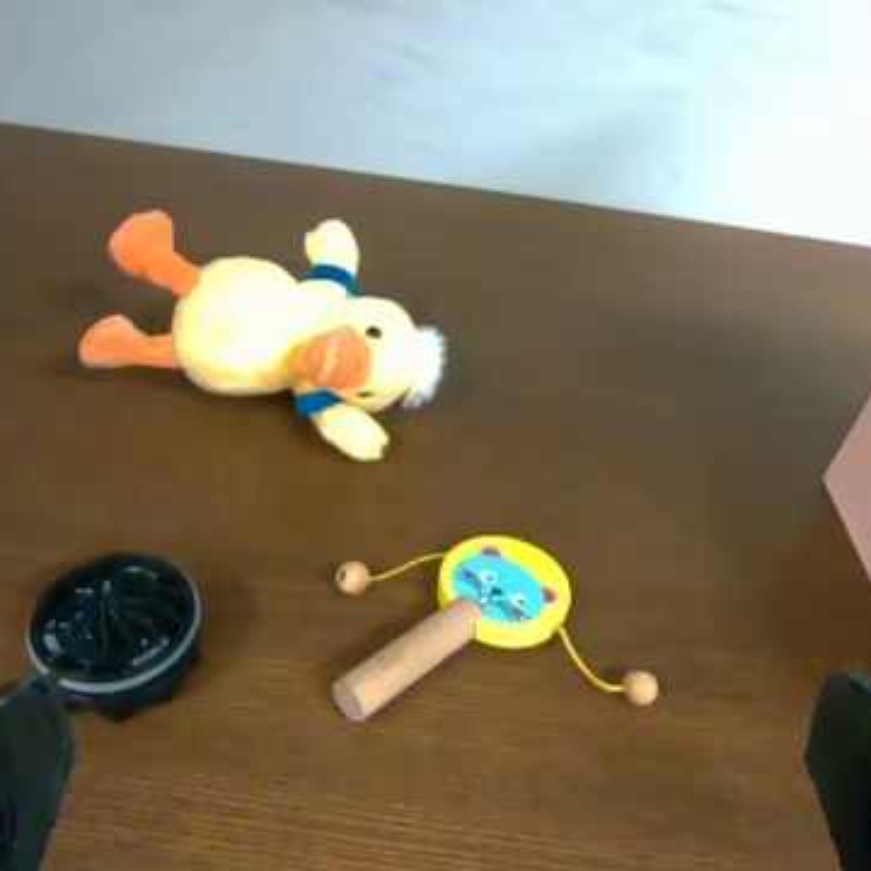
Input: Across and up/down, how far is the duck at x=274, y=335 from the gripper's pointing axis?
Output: 7.3 cm left, then 3.7 cm down
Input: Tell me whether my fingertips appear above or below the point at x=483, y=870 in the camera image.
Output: Above
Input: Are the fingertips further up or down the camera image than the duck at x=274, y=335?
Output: Down
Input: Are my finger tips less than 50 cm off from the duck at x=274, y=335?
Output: Yes
